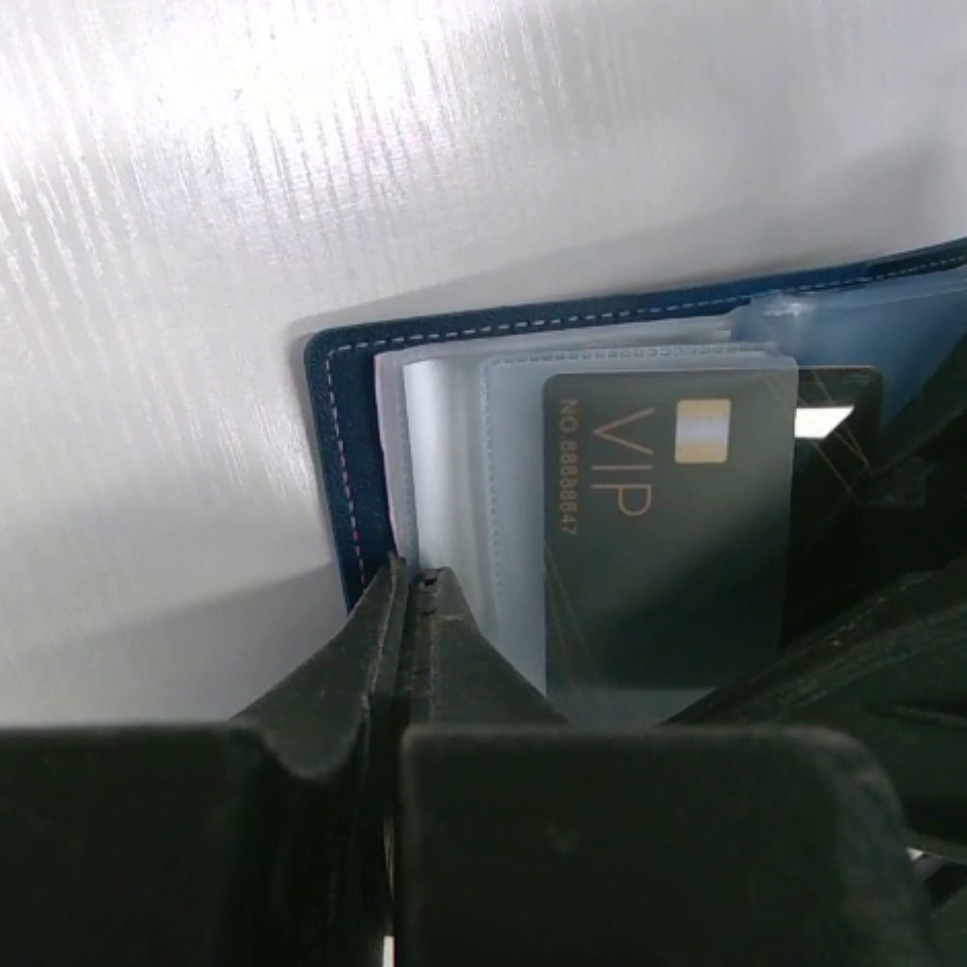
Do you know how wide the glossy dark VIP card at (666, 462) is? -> 0.04 m.
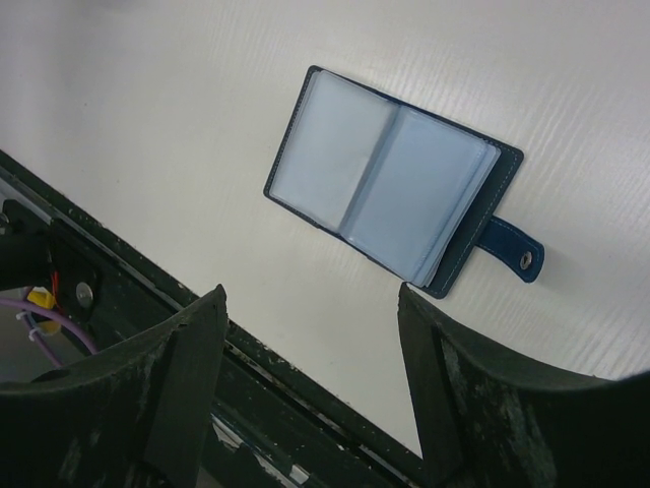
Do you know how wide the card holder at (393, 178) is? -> 0.10 m.
